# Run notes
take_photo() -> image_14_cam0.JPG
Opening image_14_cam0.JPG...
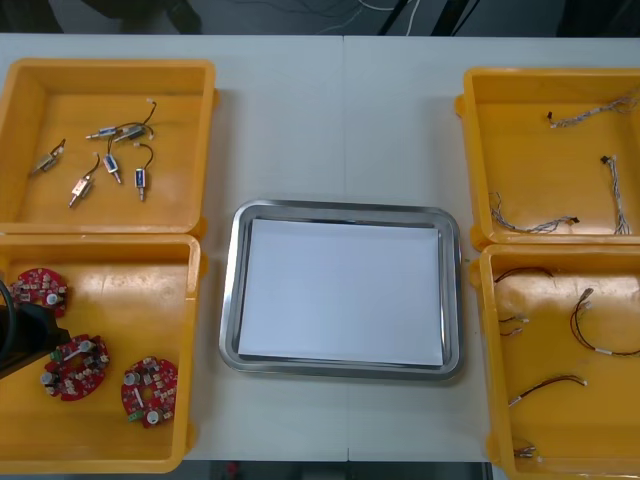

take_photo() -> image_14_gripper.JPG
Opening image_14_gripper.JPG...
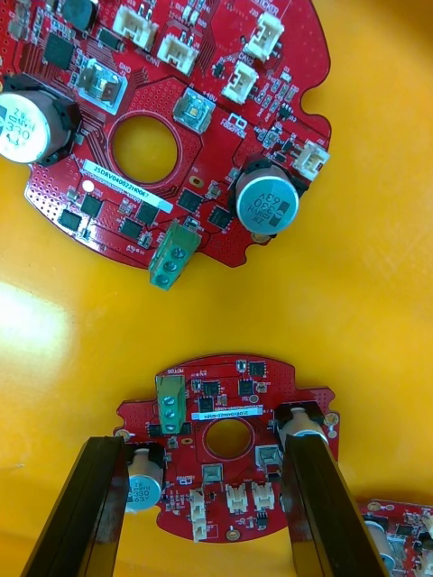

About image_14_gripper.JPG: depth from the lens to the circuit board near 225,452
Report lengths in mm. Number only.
149
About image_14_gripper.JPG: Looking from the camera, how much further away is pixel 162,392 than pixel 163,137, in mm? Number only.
22
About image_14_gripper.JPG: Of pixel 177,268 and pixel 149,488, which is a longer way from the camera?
pixel 149,488
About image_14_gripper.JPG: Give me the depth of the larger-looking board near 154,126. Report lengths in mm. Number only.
101
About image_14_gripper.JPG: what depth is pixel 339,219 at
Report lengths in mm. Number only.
117
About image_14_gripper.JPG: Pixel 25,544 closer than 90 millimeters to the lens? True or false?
False.
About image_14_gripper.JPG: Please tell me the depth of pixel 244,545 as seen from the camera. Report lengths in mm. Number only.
184
